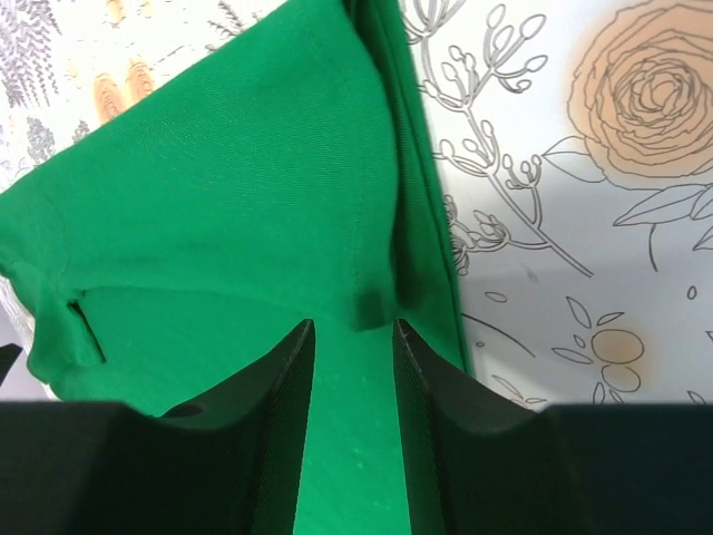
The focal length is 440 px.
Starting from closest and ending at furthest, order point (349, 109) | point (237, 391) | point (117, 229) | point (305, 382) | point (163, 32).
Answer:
point (237, 391) < point (305, 382) < point (349, 109) < point (163, 32) < point (117, 229)

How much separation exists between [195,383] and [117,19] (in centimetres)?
22.6

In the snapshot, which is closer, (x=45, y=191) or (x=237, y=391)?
(x=237, y=391)

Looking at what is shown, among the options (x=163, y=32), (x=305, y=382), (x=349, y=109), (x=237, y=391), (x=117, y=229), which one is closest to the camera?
(x=237, y=391)

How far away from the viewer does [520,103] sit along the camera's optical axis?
11.3 centimetres

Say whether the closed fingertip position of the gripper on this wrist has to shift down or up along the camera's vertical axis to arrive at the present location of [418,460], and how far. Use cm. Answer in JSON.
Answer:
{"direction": "down", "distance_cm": 1.8}

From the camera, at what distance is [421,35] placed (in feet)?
0.402

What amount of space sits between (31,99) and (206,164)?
0.209m

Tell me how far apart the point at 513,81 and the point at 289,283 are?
125 mm

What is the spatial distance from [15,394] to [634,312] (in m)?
0.886

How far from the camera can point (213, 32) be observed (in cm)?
17.3

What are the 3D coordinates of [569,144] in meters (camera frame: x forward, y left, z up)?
(0.109, -0.054, 0.032)

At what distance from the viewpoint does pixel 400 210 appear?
5.79 inches

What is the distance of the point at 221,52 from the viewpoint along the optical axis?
166 millimetres

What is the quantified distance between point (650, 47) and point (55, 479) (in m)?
0.122

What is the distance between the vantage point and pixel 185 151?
0.210 metres

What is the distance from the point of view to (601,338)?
4.80 inches

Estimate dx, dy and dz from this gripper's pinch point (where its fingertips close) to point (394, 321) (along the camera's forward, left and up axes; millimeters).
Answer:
(3, -15, 2)

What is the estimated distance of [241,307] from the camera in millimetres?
237

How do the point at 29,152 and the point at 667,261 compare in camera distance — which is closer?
the point at 667,261

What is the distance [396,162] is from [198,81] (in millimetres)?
99

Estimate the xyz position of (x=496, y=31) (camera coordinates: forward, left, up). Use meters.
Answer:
(0.110, -0.036, 0.061)

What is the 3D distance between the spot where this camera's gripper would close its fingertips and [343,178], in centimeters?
5.3

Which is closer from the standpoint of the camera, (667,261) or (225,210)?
(667,261)

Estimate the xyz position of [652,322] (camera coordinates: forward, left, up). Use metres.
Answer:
(0.112, -0.077, -0.013)

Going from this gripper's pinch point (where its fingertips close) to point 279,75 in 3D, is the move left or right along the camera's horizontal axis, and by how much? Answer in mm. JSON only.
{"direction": "left", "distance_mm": 26}

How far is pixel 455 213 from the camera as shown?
13.6 centimetres
